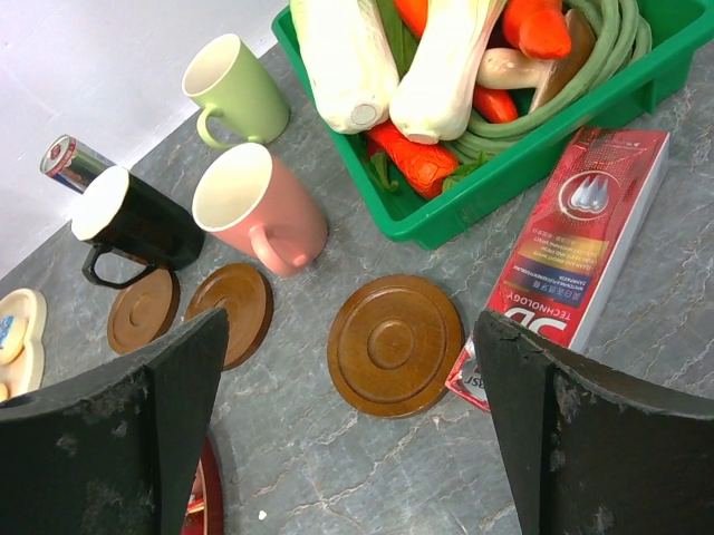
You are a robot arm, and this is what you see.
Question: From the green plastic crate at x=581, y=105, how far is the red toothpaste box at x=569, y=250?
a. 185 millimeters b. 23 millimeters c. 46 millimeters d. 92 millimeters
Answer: d

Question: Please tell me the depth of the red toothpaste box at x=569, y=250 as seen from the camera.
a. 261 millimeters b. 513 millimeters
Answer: a

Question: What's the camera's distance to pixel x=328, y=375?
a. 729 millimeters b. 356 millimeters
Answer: b

